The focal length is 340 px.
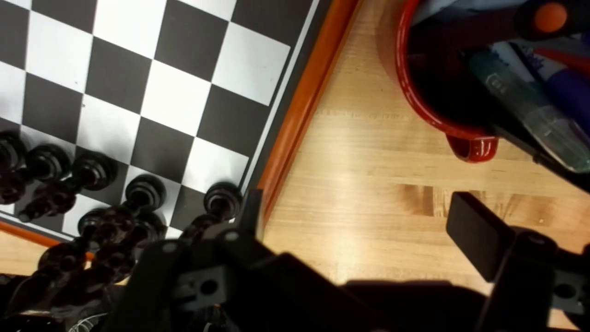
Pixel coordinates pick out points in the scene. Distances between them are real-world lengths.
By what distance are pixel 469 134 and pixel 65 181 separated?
0.236 m

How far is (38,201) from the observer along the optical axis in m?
0.196

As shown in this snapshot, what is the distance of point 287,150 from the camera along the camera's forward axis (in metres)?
0.237

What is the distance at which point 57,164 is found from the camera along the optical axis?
23.9 cm

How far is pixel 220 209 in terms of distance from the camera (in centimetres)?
23.9

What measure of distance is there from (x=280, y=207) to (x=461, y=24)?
0.174m

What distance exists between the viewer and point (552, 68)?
151 mm

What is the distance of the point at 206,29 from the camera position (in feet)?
0.683

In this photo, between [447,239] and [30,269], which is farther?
[30,269]

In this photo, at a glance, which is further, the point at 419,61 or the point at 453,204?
the point at 419,61

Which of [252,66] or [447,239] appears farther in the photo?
[447,239]

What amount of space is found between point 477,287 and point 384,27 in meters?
0.231

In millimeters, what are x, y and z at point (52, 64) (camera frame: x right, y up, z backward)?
(-159, 67, -222)

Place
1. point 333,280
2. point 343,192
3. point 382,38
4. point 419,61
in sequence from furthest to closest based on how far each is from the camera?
1. point 333,280
2. point 343,192
3. point 382,38
4. point 419,61

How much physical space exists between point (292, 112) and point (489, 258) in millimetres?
143

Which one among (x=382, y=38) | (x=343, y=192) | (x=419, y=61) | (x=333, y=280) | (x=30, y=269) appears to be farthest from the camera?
(x=30, y=269)

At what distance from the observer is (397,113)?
23.9 cm

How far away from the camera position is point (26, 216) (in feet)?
0.609

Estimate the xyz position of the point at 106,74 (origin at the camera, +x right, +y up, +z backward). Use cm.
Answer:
(-12.4, 6.1, -22.2)

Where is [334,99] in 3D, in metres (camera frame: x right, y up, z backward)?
(0.027, 0.047, -0.238)

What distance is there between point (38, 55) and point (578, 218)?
404 millimetres

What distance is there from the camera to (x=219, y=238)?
0.370ft

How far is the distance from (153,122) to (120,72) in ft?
0.124
